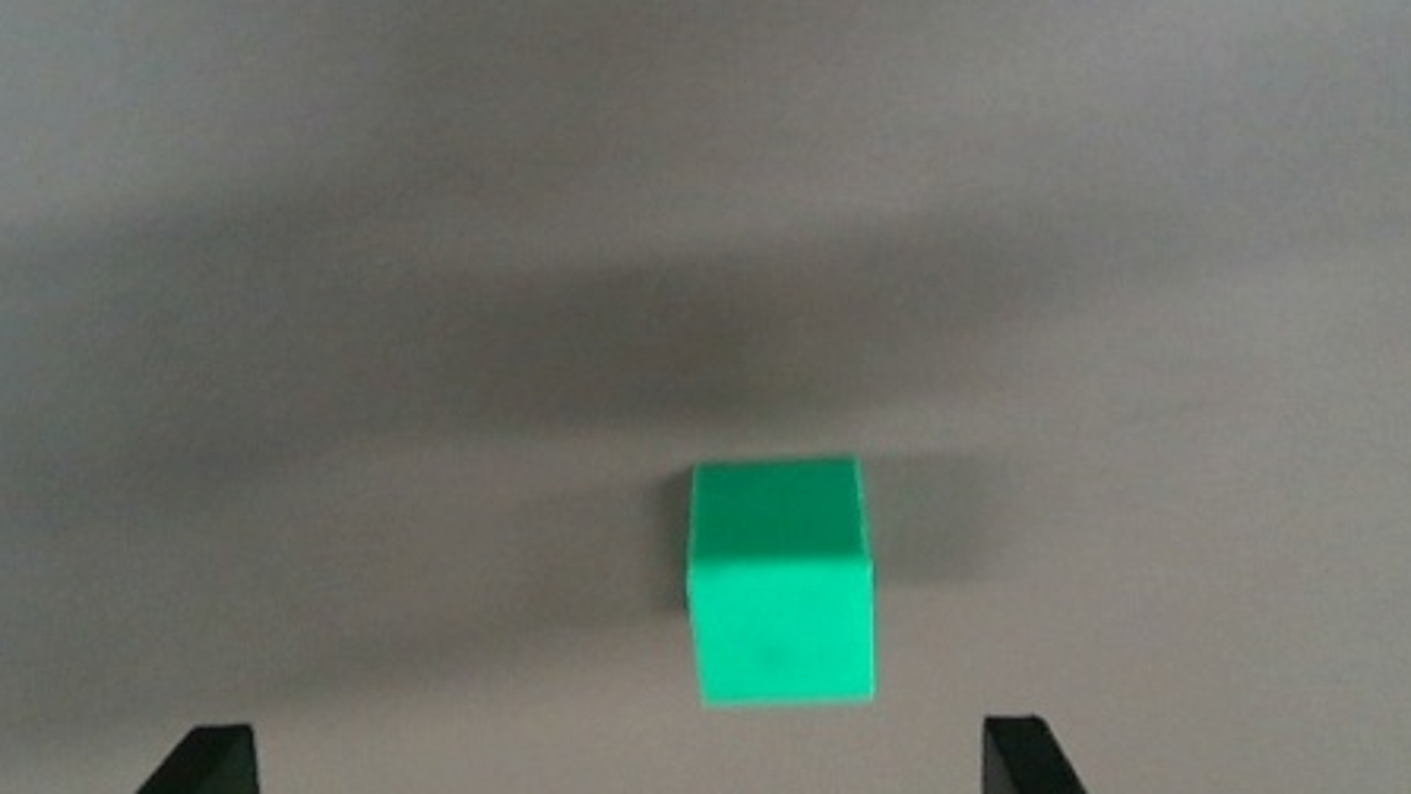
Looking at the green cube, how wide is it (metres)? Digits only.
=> 0.035
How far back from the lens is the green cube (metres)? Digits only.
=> 0.240
